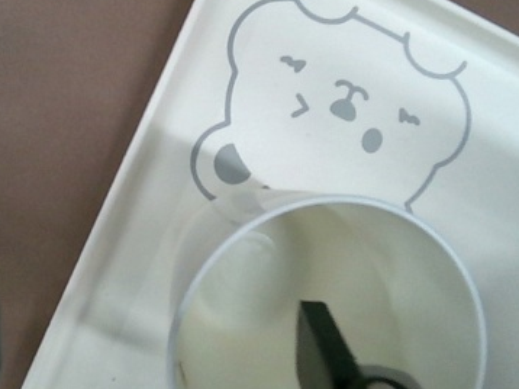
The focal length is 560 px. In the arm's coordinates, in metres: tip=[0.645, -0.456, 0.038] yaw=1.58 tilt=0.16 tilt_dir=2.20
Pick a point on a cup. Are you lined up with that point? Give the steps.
Cup: at (260, 251)
Spot straight below the gripper: (140, 297)
Offset right in the image: about 0.043 m
Offset up in the image: about 0.016 m
Image right, in the arm's axes = (cos(yaw), sin(yaw)) = (cos(1.58), sin(1.58)) = (-0.009, 1.000)
Image up, in the arm's axes = (-sin(yaw), cos(yaw)) = (-1.000, -0.009)
Move = offset right * image right + offset up * image up = 0.043 * (-0.009, 1.000) + 0.016 * (-1.000, -0.009) = (-0.016, 0.043) m
New position = tip + move = (0.645, -0.456) + (-0.016, 0.043) = (0.629, -0.413) m
Distance to move = sqrt((-0.016)^2 + 0.043^2) = 0.046 m
Lined up (within 0.02 m)? 0.046 >= 0.02, so no
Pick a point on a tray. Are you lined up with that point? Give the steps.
Tray: at (325, 74)
Spot straight below the gripper: (140, 297)
Offset right in the image: about 0.070 m
Offset up in the image: about 0.079 m
Image right, in the arm's axes = (cos(yaw), sin(yaw)) = (cos(1.58), sin(1.58)) = (-0.009, 1.000)
Image up, in the arm's axes = (-sin(yaw), cos(yaw)) = (-1.000, -0.009)
Move = offset right * image right + offset up * image up = 0.070 * (-0.009, 1.000) + 0.079 * (-1.000, -0.009) = (-0.080, 0.069) m
New position = tip + move = (0.645, -0.456) + (-0.080, 0.069) = (0.565, -0.387) m
Distance to move = sqrt((-0.080)^2 + 0.069^2) = 0.106 m
Lined up (within 0.02 m)? 0.106 >= 0.02, so no
